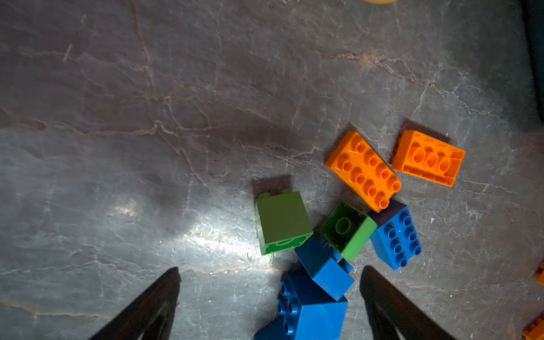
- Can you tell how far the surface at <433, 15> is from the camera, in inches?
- 5.9 inches.
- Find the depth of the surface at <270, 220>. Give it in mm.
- 122 millimeters.
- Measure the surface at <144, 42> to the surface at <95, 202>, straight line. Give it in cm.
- 9.2 centimeters.
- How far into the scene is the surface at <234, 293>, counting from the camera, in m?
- 0.152 meters.
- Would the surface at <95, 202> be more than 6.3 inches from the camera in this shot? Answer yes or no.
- No.
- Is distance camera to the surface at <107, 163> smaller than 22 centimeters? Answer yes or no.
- Yes.
